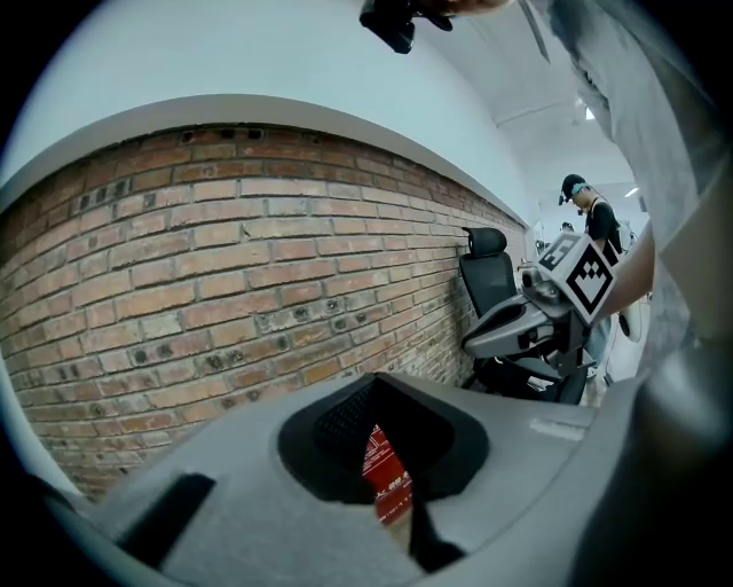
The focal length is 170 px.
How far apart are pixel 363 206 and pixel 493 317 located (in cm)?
50.3

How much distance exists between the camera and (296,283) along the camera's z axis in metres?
0.441

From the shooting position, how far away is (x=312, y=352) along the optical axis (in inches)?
18.36

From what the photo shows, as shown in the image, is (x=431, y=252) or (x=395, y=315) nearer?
(x=395, y=315)

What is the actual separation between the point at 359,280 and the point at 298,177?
0.360 metres

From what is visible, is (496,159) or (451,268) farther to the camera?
(496,159)

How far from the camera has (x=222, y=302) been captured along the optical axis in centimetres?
33.4

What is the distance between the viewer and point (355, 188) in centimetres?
52.6

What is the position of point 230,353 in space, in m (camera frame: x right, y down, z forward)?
(-0.343, 0.154, 0.342)

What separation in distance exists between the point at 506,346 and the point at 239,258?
523 mm

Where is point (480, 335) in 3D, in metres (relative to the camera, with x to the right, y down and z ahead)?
(0.134, 0.054, 0.188)

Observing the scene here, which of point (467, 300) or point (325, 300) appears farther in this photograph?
point (467, 300)

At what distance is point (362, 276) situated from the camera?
0.558m

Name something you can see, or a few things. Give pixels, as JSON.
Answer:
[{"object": "red box", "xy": [386, 476]}]

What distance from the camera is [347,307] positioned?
53.1 centimetres

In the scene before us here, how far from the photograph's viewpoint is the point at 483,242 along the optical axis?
766 mm

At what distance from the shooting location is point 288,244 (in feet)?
1.373

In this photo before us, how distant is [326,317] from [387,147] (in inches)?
24.51
